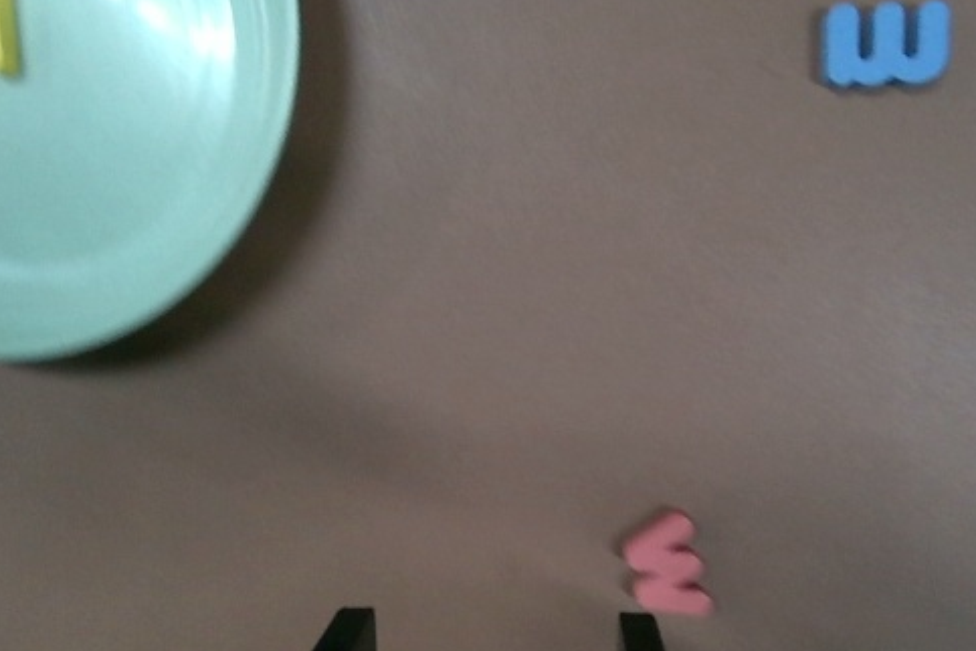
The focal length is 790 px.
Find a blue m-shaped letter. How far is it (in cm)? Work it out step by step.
Pixel: (904, 55)
Endpoints: (824, 47), (949, 41)
Apparent size = √((949 − 824)² + (47 − 41)²) = 125 px
Real size ≈ 3.8 cm
Depth = focal length × real size / apparent size = 790 × 3.8 / 125 = 24.0 cm
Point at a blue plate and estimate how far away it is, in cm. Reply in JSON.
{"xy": [67, 193], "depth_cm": 25.6}
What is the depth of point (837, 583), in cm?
27.2
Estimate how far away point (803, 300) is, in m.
0.26
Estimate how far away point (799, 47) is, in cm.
24.8
